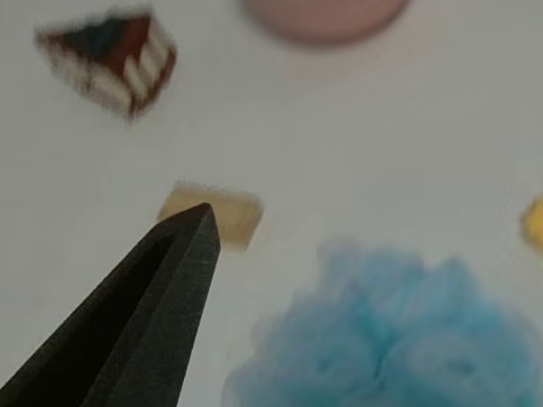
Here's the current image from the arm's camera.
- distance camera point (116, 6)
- Approximately 67 centimetres.
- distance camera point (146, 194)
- Estimated at 53 centimetres.
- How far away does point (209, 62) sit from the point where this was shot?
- Roughly 60 centimetres from the viewpoint.
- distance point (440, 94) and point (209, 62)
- Approximately 19 centimetres.
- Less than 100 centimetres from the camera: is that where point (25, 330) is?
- Yes.
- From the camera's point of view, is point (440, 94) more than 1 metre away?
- No.
